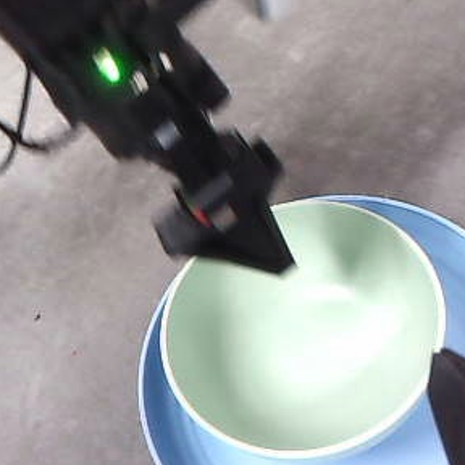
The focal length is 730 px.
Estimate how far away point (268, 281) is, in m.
0.406
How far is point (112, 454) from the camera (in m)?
0.400
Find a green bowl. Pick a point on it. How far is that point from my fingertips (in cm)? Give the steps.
Where the fingertips would meet: pixel (167, 374), depth ≈ 12.3 cm
Green bowl: pixel (304, 362), depth ≈ 38.8 cm
Forward = object depth - fingertip depth = 38.8 - 12.3 = 26.5 cm
Right of the fingertips ≈ 7.5 cm
Down from the fingertips ≈ 5.7 cm
Distance = sqrt(forward^2 + right^2 + down^2) = sqrt(26.5^2 + 7.5^2 + 5.7^2) = 28.1 cm
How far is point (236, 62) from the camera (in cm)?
56.1
